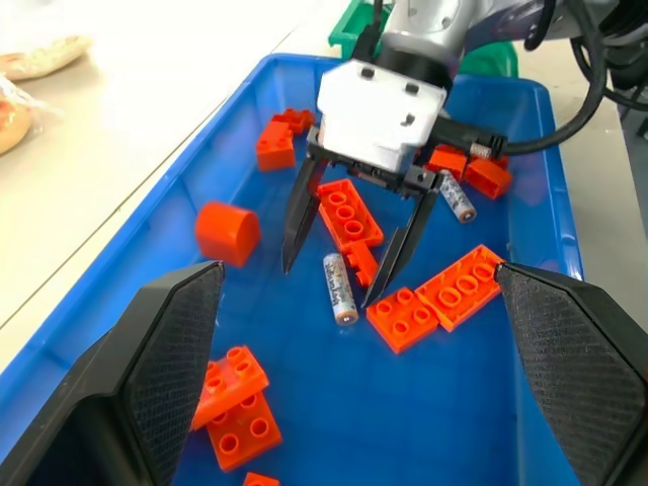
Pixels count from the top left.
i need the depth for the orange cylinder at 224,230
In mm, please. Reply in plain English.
It's 241 millimetres away.
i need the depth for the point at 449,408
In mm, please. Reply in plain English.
It's 198 millimetres away.
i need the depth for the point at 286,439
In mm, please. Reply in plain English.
It's 192 millimetres away.
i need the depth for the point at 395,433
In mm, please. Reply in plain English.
It's 191 millimetres away.
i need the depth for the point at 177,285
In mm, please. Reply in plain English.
It's 76 millimetres away.
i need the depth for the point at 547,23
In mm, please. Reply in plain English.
It's 202 millimetres away.
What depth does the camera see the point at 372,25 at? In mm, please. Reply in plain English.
Approximately 209 millimetres.
